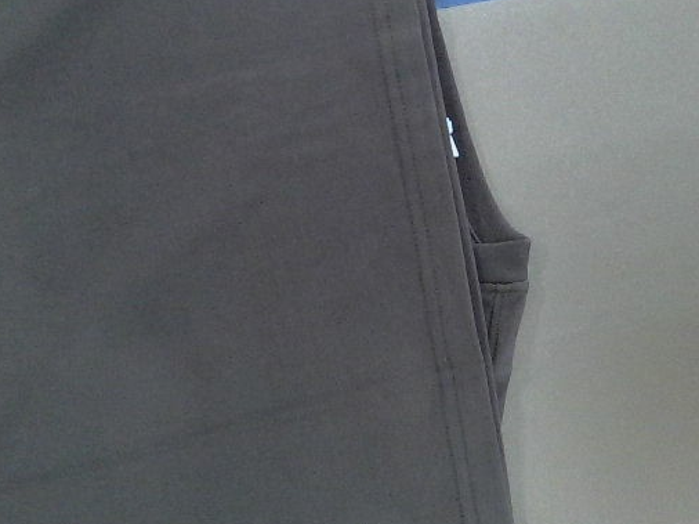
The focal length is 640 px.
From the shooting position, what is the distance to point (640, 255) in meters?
0.284

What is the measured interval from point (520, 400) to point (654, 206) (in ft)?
0.344

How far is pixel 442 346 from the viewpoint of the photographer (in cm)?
28.6

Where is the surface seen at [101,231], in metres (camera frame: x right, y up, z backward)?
(-0.116, 0.014, -0.299)

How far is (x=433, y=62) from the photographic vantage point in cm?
28.9

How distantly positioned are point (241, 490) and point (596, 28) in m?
0.264

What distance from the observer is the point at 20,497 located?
296 millimetres

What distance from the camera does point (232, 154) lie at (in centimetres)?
29.6

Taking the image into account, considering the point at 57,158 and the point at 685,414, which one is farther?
the point at 57,158

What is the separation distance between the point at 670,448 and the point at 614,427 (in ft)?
0.083

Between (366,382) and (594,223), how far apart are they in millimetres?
124

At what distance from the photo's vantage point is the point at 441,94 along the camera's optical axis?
0.949 feet

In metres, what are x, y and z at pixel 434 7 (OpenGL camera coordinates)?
(0.039, 0.118, -0.293)

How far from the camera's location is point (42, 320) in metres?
0.299

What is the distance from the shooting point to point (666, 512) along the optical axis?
27.9 centimetres

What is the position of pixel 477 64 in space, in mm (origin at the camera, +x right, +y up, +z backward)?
(59, 91, -292)

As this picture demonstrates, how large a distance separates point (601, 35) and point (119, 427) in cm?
28.4

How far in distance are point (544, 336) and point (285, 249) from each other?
0.404 feet

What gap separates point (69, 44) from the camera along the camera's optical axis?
11.91 inches
